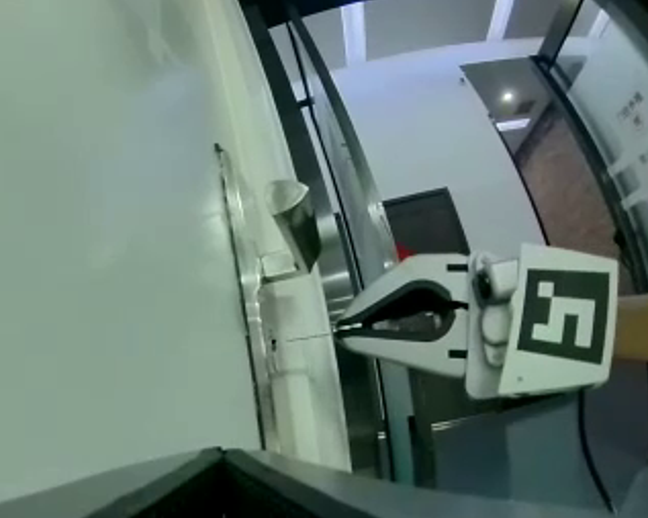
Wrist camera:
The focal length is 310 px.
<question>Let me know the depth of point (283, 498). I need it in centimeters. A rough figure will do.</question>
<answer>Approx. 7 cm.</answer>
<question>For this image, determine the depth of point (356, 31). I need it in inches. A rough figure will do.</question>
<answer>Approx. 139 in.</answer>
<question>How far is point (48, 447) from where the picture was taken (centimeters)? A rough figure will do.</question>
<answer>Approx. 5 cm.</answer>
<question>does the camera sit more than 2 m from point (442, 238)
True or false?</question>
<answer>True.</answer>
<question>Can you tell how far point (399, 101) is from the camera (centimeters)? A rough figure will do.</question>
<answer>Approx. 379 cm.</answer>
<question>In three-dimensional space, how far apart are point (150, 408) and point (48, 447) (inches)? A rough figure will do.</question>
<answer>Approx. 2 in.</answer>
